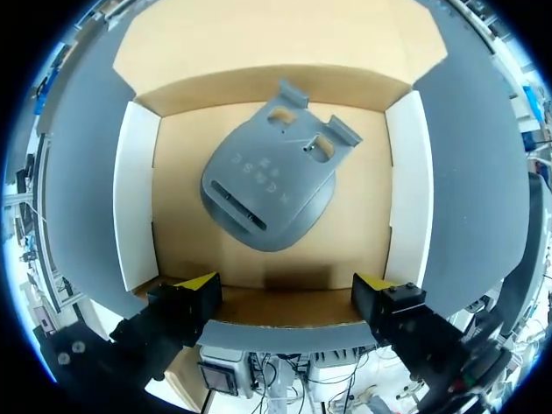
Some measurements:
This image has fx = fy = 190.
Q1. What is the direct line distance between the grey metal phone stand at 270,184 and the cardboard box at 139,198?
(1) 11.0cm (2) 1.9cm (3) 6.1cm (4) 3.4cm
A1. 1

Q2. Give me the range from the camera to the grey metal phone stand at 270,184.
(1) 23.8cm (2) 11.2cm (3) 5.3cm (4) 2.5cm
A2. 2

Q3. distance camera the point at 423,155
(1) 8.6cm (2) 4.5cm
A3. 1

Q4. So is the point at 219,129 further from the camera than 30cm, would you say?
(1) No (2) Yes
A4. 1

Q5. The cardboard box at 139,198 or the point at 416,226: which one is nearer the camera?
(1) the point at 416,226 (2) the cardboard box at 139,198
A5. 1

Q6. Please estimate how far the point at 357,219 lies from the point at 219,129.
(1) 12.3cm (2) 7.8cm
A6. 1

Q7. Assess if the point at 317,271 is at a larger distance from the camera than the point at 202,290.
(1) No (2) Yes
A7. 2

